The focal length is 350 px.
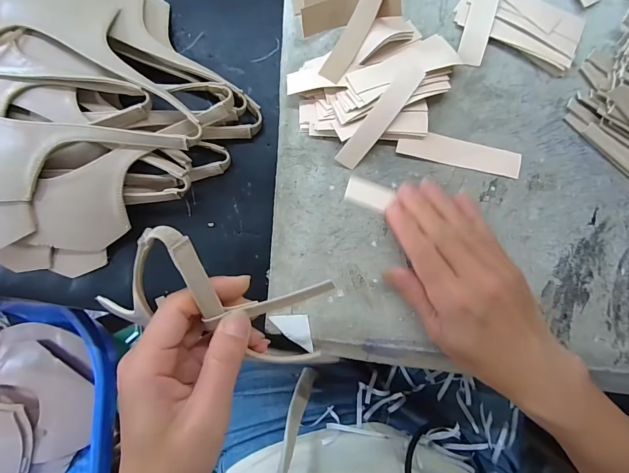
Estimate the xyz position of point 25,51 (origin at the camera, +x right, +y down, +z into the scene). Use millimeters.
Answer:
(-210, -135, 257)

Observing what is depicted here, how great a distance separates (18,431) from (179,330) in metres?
0.503

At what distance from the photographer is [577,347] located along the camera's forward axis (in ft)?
0.849

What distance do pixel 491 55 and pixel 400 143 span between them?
97 millimetres

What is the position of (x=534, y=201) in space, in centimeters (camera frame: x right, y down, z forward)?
(16.4, -2.6, 26.4)

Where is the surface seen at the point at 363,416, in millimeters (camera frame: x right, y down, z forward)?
(53, 193, 379)

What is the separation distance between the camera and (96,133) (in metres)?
0.249

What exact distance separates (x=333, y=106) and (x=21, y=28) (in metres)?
0.235

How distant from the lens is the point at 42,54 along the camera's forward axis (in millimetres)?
258

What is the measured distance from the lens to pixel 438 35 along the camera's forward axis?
0.267 meters

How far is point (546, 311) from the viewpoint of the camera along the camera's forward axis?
0.857 ft

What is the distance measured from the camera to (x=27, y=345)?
1.652 feet

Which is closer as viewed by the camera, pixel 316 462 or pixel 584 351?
pixel 584 351

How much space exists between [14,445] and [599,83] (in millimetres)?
777

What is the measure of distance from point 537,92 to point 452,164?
0.084 meters

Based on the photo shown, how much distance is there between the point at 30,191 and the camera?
25.4 cm

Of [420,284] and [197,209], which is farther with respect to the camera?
[197,209]

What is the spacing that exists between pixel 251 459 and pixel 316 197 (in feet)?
0.944

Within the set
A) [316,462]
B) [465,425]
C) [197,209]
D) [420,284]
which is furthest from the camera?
[465,425]

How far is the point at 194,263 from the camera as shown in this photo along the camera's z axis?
0.180m

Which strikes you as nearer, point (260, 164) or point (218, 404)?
point (218, 404)

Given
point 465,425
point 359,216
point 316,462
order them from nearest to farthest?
point 359,216 < point 316,462 < point 465,425

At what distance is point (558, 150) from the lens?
0.265 m
